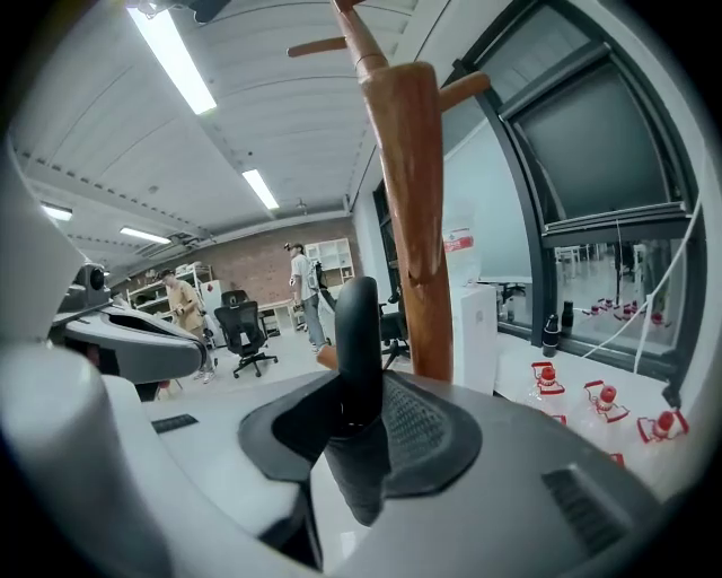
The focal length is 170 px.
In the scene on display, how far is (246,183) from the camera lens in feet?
7.06

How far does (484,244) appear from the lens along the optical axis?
48.69 inches

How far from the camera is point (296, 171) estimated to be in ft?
7.90

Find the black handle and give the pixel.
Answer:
(359, 321)

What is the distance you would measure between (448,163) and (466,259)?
1.22 metres

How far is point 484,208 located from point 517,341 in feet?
3.47

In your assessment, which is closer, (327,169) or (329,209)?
(327,169)

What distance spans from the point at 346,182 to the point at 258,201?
72.67 inches

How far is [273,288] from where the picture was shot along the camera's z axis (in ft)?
12.92

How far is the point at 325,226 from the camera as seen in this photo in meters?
4.10

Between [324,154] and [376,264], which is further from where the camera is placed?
[376,264]

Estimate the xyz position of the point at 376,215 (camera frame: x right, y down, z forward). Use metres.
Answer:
(0.260, -1.454, 3.272)

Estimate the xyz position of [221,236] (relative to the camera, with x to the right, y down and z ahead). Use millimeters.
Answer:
(-3430, -1220, 3314)

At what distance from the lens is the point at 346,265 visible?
4.12 metres

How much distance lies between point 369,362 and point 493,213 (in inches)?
60.26

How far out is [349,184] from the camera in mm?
3302

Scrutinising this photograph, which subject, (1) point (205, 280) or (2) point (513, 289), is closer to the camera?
(2) point (513, 289)

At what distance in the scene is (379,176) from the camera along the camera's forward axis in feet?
8.87
